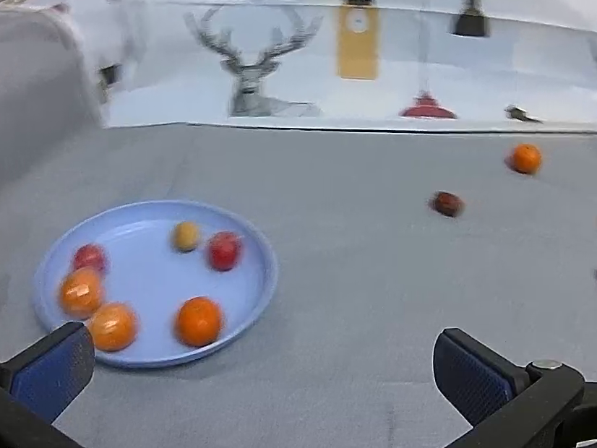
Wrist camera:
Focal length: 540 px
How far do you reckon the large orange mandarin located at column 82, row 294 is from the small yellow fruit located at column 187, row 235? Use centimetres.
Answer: 11.9
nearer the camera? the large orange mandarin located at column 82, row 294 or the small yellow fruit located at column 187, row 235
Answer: large orange mandarin
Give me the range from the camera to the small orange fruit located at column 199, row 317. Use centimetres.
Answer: 39.9
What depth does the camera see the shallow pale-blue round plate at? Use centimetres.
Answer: 46.7
